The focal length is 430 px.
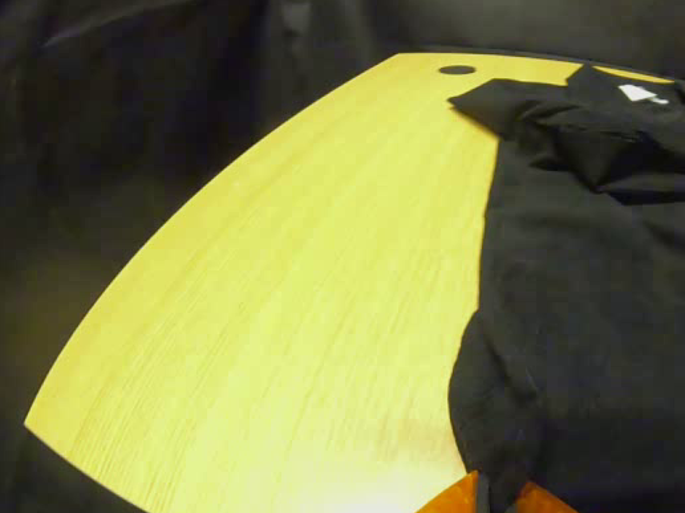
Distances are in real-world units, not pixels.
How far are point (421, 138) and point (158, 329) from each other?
26.2 cm

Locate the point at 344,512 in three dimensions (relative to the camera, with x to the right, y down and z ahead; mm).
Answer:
(-8, 100, 126)

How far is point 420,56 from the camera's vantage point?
2.095ft

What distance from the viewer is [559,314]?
0.163m

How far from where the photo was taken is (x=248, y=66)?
30.31 inches

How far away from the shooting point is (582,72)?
1.359 ft

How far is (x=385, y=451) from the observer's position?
0.465 feet

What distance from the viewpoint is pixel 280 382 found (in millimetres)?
178

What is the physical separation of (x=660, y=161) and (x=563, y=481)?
9.35 inches

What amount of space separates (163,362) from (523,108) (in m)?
0.300

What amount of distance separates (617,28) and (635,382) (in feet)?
2.741

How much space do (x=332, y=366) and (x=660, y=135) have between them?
25.7 cm

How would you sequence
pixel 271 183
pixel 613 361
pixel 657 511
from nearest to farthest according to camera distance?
pixel 657 511
pixel 613 361
pixel 271 183

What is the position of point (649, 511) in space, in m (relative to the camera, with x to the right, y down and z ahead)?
(0.093, 0.097, 0.086)

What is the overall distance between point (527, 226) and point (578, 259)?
1.53 inches

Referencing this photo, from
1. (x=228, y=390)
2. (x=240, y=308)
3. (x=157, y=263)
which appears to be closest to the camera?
(x=228, y=390)

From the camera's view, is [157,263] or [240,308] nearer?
[240,308]

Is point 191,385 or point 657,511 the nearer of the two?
point 657,511

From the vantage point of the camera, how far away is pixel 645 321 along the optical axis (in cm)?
14.8

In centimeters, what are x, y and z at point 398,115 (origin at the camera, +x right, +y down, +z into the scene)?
(4.6, -15.9, 40.1)

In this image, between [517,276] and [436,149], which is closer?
[517,276]

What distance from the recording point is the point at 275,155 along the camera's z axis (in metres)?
0.368

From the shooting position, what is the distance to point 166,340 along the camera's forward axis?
21.6 cm
